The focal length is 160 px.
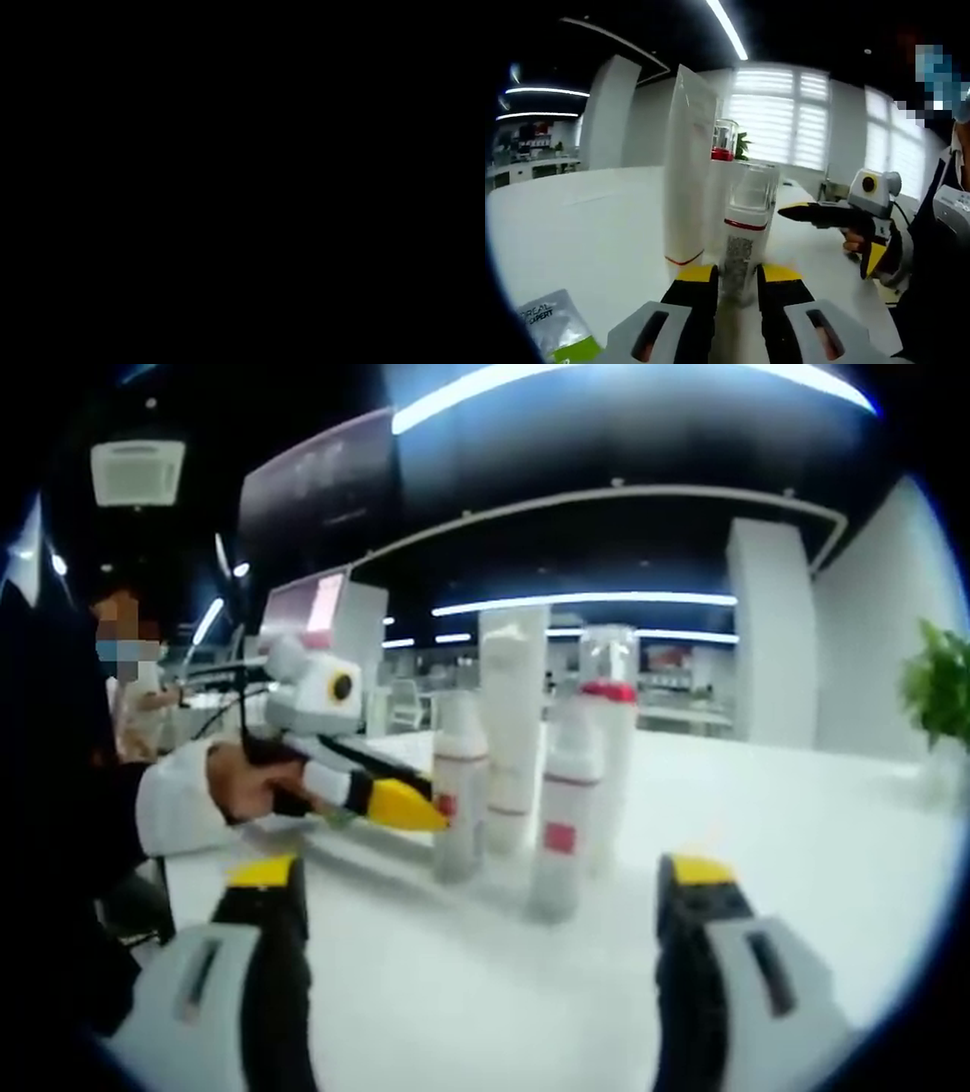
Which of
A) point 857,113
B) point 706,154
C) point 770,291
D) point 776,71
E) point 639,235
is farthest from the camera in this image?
point 776,71

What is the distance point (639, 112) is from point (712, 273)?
4.011m

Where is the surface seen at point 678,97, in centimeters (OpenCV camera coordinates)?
(-4.0, -6.6, 9.4)

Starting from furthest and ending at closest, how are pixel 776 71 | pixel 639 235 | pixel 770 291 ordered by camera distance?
pixel 776 71
pixel 639 235
pixel 770 291

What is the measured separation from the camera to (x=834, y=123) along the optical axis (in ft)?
6.680

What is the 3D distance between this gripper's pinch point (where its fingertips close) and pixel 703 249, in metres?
0.038

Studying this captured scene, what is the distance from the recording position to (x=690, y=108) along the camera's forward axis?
0.103 metres

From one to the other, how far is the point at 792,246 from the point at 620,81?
3.236 meters

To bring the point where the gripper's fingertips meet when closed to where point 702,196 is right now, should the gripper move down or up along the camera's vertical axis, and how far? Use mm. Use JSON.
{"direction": "up", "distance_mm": 46}

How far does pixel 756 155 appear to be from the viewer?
8.118ft

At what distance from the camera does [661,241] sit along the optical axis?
0.217 metres

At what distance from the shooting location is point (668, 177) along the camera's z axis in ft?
0.365

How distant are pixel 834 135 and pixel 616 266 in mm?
2749

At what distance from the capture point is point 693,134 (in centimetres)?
11.3

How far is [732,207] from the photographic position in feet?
0.321

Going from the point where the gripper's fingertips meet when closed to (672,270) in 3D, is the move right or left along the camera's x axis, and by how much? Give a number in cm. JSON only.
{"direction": "left", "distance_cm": 5.6}

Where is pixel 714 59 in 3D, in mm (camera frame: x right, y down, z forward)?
(-382, -2475, 2209)

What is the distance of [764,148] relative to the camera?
95.60 inches

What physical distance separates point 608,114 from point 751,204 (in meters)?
2.983

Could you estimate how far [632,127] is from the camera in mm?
2999

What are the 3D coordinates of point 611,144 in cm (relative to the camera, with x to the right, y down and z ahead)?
(-208.9, -80.6, 203.8)

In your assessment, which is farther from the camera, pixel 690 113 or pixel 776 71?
pixel 776 71

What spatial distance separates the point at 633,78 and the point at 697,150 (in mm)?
3303

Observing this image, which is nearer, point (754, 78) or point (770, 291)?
point (770, 291)

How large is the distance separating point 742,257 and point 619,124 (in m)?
3.069

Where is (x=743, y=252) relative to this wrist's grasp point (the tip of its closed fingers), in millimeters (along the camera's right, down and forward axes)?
(9, -11, -22)

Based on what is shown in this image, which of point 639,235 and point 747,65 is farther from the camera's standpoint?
point 747,65
